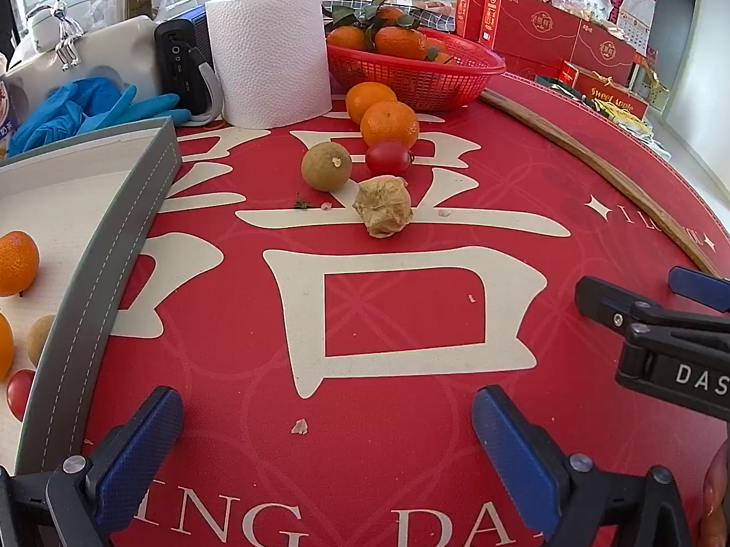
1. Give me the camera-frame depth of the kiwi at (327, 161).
roughly 160 millimeters
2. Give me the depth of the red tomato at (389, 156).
roughly 173 millimeters
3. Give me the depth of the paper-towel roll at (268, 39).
roughly 172 millimeters
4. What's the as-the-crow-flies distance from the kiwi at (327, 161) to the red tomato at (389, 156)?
roughly 37 millimeters
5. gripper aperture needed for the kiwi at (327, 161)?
roughly 25 millimeters
